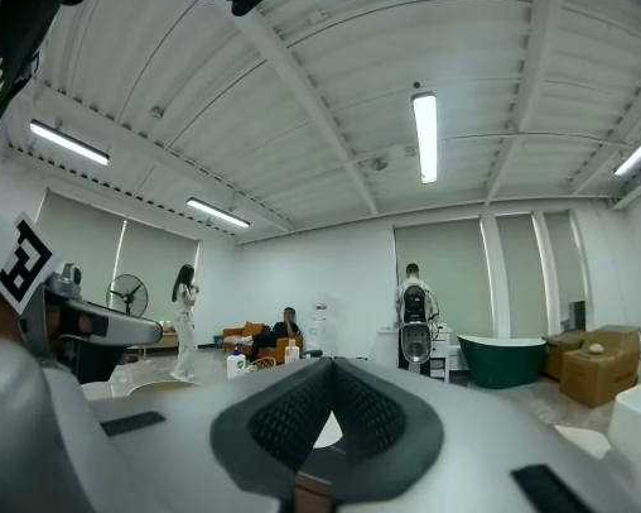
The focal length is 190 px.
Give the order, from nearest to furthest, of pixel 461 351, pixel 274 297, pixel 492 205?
pixel 461 351, pixel 492 205, pixel 274 297

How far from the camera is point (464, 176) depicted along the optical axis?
2185mm

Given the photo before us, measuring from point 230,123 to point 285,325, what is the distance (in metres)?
3.175

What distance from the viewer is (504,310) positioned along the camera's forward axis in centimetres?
200.4

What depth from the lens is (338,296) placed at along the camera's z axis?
11.118ft

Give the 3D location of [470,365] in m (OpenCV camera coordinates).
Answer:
(1.919, 1.406, 1.809)

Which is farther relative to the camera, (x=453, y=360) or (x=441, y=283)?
(x=441, y=283)

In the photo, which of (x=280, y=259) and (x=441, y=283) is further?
(x=280, y=259)

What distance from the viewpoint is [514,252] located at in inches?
83.84

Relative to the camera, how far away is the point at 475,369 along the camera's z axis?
1725 mm

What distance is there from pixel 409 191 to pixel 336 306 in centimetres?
232.8

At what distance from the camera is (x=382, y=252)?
3215mm

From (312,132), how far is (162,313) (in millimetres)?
4362

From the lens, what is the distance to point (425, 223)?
2972 millimetres

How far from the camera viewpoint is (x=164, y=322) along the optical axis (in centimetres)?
324.9

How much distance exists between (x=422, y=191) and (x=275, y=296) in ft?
11.397

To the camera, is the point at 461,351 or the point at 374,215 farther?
the point at 374,215

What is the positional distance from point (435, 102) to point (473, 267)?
2494 millimetres

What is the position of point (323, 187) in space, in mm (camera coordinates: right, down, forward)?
(40, -1057, 2847)

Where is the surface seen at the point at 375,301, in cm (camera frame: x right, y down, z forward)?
(92.1, 75.4, 305.6)

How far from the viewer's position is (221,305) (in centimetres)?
441.5

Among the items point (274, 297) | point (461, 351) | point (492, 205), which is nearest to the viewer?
point (461, 351)

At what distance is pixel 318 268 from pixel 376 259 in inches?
45.24
